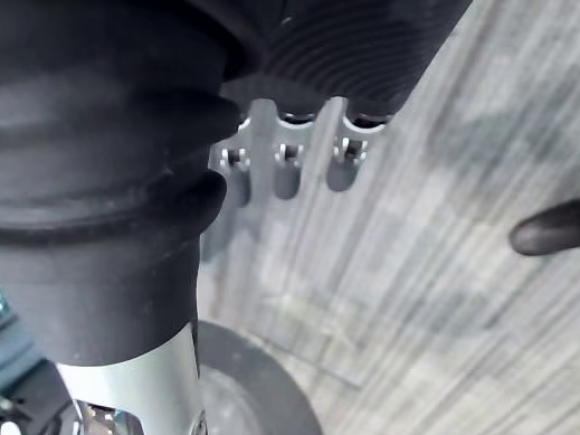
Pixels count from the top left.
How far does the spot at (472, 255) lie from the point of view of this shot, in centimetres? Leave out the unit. 58.6
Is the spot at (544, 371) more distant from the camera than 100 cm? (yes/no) no
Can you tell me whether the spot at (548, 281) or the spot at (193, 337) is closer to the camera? spot at (193, 337)
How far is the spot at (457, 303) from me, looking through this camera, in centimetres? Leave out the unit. 63.8
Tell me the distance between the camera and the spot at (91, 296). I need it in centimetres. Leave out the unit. 6.4
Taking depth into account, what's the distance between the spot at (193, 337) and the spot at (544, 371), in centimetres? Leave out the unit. 78.7
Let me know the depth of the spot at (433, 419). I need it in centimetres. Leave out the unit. 81.0
